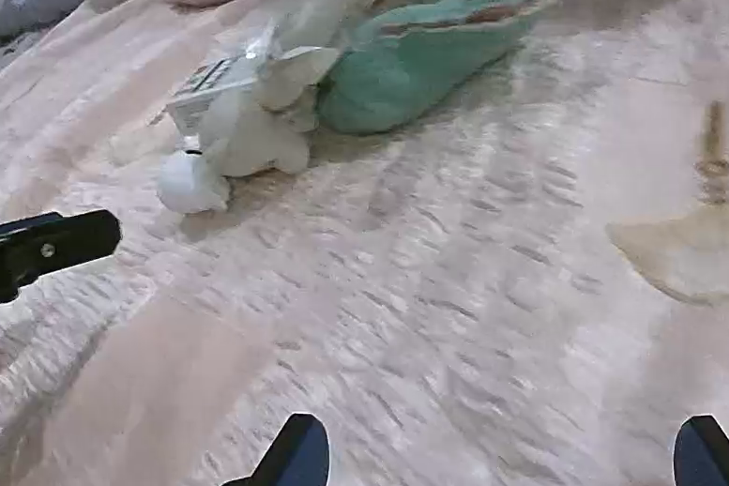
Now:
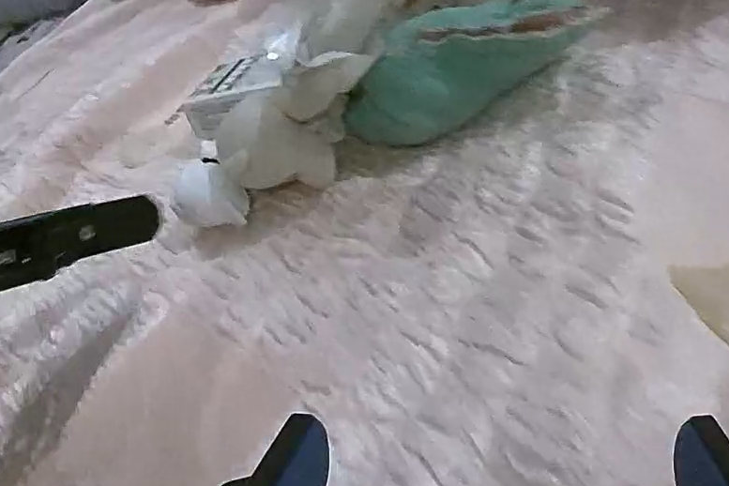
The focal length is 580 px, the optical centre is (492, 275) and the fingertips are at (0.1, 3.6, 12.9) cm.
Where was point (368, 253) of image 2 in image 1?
[337, 229]
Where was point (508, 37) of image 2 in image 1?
[464, 29]
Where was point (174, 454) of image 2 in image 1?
[163, 426]
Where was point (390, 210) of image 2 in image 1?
[358, 190]
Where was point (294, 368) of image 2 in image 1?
[268, 330]
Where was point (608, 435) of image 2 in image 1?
[548, 372]
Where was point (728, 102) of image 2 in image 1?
[670, 81]
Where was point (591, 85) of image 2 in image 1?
[544, 72]
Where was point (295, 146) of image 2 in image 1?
[270, 135]
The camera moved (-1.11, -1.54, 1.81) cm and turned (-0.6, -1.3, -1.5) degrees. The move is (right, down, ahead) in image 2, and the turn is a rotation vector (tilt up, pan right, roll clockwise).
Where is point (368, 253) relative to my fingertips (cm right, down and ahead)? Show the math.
Match in image 1: (337, 229)
Lens distortion: small
With the camera's turn undone = (337, 229) rotated by (0.6, 1.3, 1.5) degrees = (352, 219)
Parallax in y = 219 - 253 = -34 px
Pixels from centre = 219 - 275 = -56 px
Depth = (focal length * move down - pixels from centre * move ahead) / parallax = (580 * (-1.54) - (-56) * 1.81) / (-34) = (-893.2 - (-101.36)) / (-34) = -791.84 / (-34) = 23.3 cm
Right of the camera = (x - centre x) * depth / focal length = (368 - 492) * 23.3 / 580 = -5.0 cm
Down from the camera = (y - centre y) * depth / focal length = (253 - 275) * 23.3 / 580 = -0.9 cm
Offset = (right, down, depth) - fingertips = (-5.0, -0.9, 23.3) - (0.1, 3.6, 12.9) = (-5.1, -4.5, 10.4) cm
Between the fingers? no
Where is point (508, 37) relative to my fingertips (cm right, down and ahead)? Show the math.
Match in image 1: (464, 29)
Lens distortion: too large to triangulate
Depth by eye ~ 22.8 cm
Right of the camera ~ 0.7 cm
Down from the camera ~ -9.9 cm
Offset = (right, down, depth) - fingertips = (0.7, -9.9, 22.8) - (0.1, 3.6, 12.9) = (0.6, -13.5, 9.9) cm
Between the fingers? no
